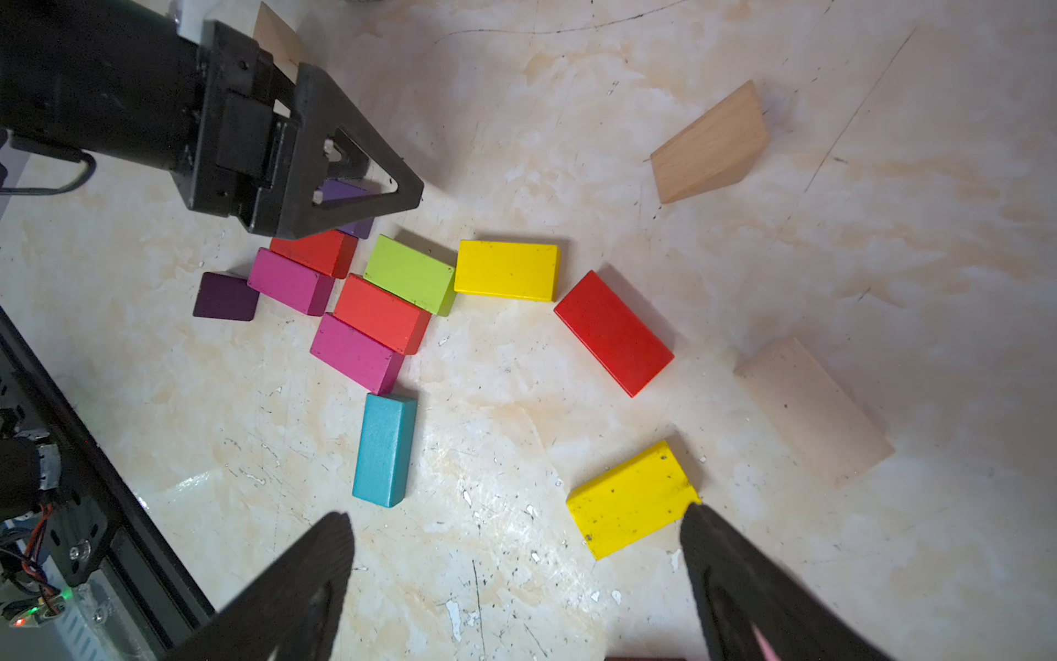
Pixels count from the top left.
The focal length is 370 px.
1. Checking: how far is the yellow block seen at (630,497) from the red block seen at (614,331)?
around 7.9 centimetres
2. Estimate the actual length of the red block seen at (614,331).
around 6.1 centimetres
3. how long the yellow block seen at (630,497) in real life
around 6.1 centimetres
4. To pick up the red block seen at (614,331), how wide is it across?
around 3.0 centimetres
